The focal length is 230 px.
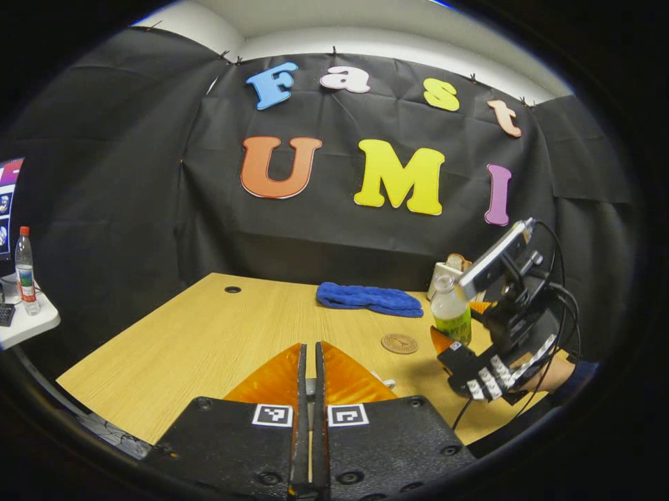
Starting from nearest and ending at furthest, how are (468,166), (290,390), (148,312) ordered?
(290,390), (148,312), (468,166)

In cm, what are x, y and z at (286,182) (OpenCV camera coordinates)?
(-17.3, -28.6, 77.2)

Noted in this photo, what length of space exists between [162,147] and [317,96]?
70.2cm

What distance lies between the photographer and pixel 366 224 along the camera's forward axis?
30.57 inches

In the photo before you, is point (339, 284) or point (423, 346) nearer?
point (423, 346)

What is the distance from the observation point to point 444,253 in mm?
775

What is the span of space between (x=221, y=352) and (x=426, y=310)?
604 mm

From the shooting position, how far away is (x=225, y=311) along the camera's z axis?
1.586 feet

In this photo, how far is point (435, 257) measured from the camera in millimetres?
778

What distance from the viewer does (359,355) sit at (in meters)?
0.394

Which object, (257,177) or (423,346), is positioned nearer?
(423,346)

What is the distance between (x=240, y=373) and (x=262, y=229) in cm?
59.4

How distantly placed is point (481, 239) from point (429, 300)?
0.353 meters

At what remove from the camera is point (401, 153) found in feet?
2.496

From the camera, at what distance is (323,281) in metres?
0.794

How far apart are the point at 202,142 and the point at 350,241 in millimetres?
777

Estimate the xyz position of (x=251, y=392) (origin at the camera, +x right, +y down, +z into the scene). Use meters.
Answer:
(-0.036, 0.075, 0.078)

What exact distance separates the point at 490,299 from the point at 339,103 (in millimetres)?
1166

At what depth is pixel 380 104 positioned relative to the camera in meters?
0.754

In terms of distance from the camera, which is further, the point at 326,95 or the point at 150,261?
the point at 326,95

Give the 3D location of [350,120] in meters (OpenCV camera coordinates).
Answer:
(0.081, -0.604, 0.766)

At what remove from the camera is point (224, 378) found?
0.254 meters

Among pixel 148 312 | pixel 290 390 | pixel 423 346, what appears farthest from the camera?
pixel 148 312
